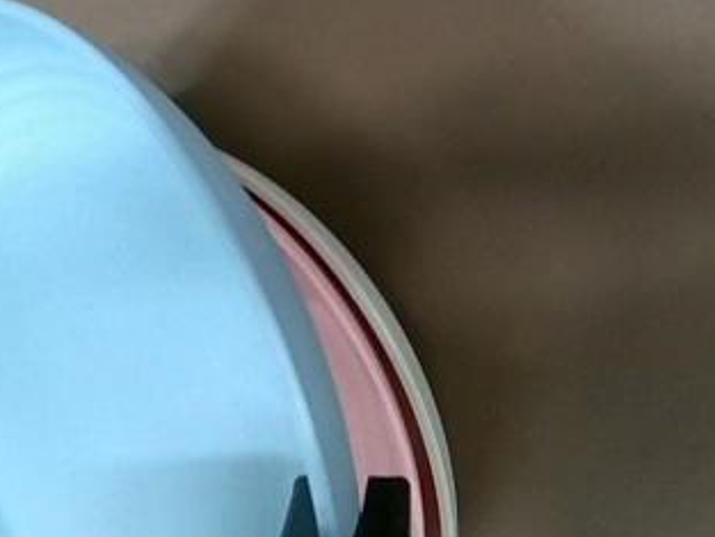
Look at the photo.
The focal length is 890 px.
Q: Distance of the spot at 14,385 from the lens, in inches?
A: 9.2in
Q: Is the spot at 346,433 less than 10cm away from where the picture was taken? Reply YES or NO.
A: NO
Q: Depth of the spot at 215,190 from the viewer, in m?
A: 0.138m
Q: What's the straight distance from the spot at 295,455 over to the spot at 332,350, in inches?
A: 1.2in
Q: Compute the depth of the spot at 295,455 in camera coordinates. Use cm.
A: 18.6cm
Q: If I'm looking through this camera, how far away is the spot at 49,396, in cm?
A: 22.8cm
